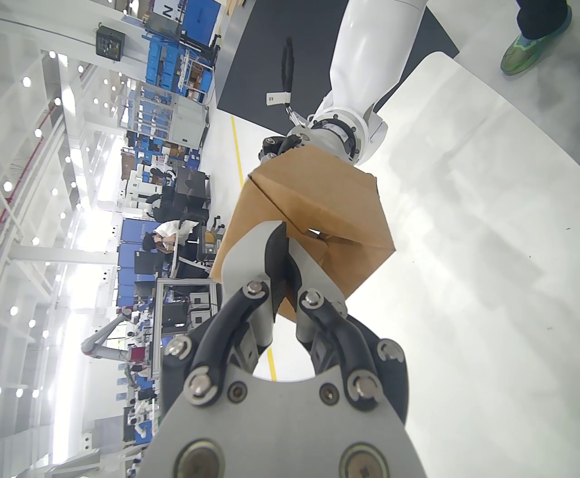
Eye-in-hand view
How much is the distance from point 306,302 to point 91,374, in cm? 698
How far is point 91,374 from me, looking through this camera, in cm? 460
Distance of point 263,384 relative to point 124,97, in cm? 733
Taking point 306,302 as the closer one, how much farther is point 124,97, in cm? 500
